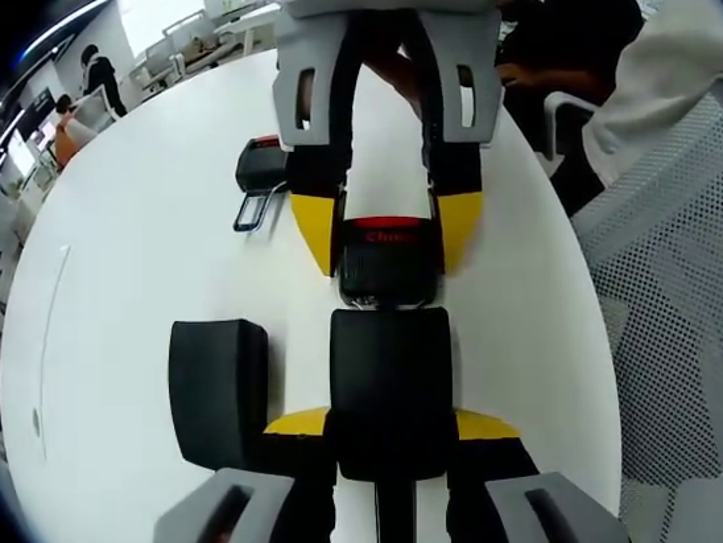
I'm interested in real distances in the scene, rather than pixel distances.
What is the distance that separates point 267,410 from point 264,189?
0.464 feet

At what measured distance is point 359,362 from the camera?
10.4 cm

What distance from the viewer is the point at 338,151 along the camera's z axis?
0.380 ft

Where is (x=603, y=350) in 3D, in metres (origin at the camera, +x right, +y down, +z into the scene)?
(0.148, 0.049, 0.119)

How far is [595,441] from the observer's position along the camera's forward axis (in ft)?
0.31

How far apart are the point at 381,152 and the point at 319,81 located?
11.3 cm

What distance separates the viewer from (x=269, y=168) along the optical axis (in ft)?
0.57

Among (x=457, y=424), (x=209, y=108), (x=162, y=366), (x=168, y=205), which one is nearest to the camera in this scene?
(x=457, y=424)

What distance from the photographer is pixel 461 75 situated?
89 mm

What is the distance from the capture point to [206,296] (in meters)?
0.16

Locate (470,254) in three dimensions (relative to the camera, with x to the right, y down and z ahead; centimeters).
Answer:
(6.5, -1.0, 15.7)

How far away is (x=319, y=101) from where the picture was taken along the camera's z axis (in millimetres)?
103

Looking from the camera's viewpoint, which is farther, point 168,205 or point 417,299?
point 168,205

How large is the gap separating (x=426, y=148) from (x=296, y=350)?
11.7 centimetres

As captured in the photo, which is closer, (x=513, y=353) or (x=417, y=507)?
(x=417, y=507)

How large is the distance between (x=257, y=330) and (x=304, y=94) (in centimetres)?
11.3

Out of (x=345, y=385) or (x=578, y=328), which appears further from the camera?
(x=578, y=328)

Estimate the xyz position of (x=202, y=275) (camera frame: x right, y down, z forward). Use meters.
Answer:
(-0.107, 0.002, 0.166)

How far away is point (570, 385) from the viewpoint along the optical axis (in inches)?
4.48

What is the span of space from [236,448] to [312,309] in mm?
83

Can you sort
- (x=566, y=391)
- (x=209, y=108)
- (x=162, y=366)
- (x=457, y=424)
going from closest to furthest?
(x=457, y=424) < (x=566, y=391) < (x=162, y=366) < (x=209, y=108)

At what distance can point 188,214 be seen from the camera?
0.19 meters

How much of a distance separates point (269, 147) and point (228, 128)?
121 millimetres
